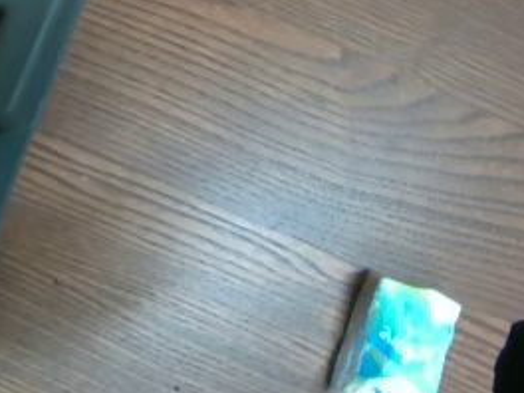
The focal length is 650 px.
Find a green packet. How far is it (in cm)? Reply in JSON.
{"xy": [397, 338], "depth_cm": 35.2}
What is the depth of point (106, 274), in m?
0.371
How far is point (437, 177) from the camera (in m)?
0.402
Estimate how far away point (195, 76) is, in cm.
39.3
